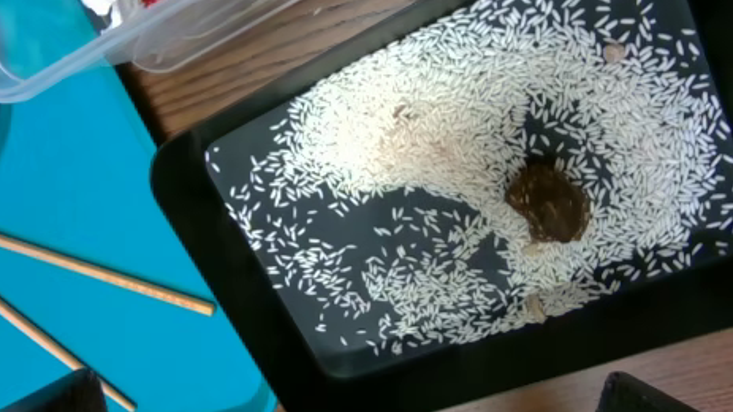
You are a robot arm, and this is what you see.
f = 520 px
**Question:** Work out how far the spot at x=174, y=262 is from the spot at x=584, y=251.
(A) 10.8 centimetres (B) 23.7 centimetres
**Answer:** (B) 23.7 centimetres

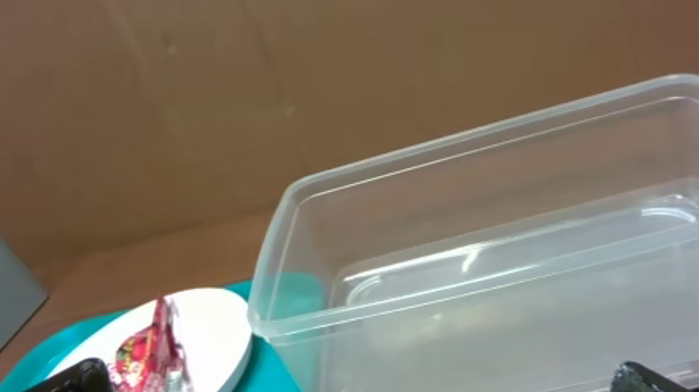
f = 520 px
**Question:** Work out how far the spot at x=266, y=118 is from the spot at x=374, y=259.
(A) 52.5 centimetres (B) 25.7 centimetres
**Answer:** (B) 25.7 centimetres

